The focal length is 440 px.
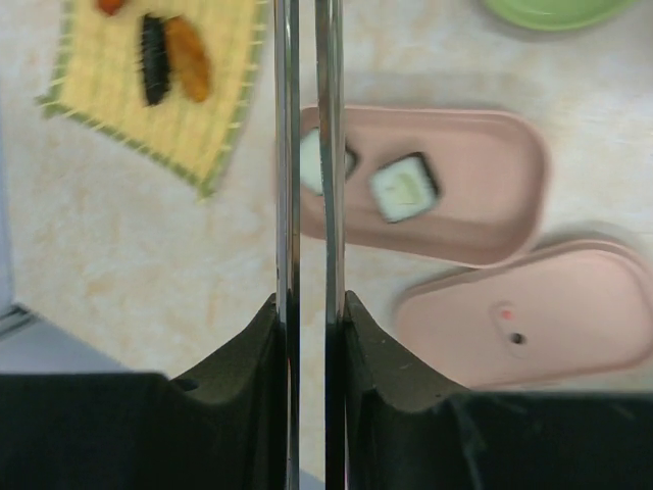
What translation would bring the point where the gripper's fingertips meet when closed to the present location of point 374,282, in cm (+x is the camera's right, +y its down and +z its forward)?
(4.5, 1.3, 23.0)

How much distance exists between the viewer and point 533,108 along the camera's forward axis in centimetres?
29.3

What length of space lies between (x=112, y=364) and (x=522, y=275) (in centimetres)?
51.1

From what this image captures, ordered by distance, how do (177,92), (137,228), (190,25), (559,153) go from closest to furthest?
(559,153) < (190,25) < (177,92) < (137,228)

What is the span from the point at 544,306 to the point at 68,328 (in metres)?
0.569

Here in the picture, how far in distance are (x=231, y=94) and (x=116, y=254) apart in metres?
0.248

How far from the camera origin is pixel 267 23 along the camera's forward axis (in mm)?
336

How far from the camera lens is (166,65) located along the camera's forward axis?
1.213ft

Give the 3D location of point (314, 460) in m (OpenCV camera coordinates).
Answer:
(-0.013, 0.233, 0.475)

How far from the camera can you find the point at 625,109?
274 millimetres

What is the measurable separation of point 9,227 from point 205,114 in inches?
14.59

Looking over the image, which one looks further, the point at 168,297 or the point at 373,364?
the point at 168,297

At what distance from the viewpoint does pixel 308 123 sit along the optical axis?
332mm

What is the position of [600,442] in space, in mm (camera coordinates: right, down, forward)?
(20, 14, 32)

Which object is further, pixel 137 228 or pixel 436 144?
pixel 137 228

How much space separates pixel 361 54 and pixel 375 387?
29.8 cm

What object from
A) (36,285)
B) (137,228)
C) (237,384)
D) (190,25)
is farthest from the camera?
(36,285)

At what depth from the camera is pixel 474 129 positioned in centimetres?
30.8

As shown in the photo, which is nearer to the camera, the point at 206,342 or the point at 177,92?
the point at 177,92

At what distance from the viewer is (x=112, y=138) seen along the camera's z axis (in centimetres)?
43.1

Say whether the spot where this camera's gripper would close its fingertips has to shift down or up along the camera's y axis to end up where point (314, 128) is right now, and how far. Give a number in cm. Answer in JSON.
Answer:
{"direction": "up", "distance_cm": 10.5}

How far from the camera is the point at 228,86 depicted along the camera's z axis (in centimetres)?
36.5

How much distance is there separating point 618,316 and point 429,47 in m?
0.225

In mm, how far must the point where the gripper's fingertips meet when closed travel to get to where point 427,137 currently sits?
213

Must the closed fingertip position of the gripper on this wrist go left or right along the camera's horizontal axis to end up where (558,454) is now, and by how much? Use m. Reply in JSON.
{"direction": "right", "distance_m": 0.020}

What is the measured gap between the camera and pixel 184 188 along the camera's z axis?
1.405 feet

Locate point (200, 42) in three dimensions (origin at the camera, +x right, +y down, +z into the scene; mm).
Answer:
(-104, -167, 358)
